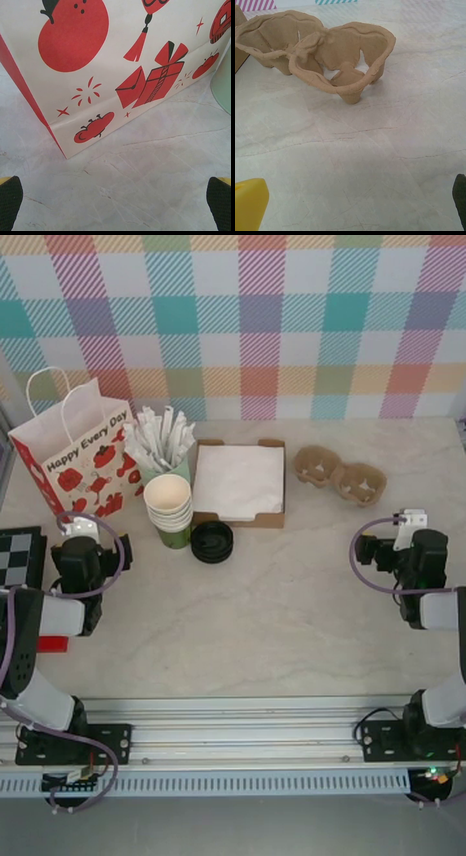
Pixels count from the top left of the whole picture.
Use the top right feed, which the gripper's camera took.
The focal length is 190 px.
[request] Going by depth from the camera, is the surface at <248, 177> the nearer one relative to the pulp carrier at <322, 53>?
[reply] Yes
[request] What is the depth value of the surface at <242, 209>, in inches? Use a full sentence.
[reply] Along the camera's viewing axis, the surface at <242, 209> is 3.0 in out.
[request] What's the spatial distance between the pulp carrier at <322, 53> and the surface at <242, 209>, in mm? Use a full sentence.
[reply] The Euclidean distance from the pulp carrier at <322, 53> to the surface at <242, 209> measures 201 mm.
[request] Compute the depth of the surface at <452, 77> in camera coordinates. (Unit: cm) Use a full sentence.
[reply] In this image, the depth of the surface at <452, 77> is roughly 21.9 cm.
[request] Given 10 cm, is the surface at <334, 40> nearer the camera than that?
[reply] No
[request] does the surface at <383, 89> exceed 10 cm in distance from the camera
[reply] Yes
